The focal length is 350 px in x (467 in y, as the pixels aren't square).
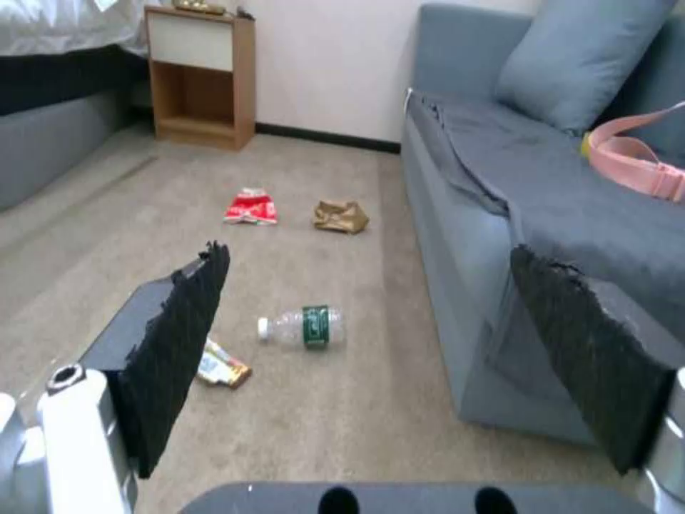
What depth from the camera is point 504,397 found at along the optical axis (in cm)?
61.2

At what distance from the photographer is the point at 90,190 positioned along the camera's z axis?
118.9 cm

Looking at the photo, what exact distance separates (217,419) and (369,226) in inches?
30.23

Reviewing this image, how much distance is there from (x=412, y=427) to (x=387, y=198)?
918mm

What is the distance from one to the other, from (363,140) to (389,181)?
1.421ft

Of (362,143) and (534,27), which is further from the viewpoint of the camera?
(362,143)

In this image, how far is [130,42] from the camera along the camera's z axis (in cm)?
143.3

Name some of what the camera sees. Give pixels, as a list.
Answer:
- clear plastic bottle (302, 327)

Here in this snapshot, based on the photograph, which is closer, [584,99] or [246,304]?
[246,304]

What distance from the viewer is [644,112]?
104.1 cm

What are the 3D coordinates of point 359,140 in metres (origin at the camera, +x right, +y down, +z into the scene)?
(0.089, -0.505, 1.965)

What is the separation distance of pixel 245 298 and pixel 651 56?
1285 mm

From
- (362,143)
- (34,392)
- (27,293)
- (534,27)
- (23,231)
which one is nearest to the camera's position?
(34,392)

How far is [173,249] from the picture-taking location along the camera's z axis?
3.190ft

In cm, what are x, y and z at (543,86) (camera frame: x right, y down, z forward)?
(68.7, -44.6, 118.7)

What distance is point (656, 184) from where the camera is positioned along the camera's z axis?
27.43 inches

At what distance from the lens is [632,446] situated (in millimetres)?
78

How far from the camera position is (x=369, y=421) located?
24.95 inches
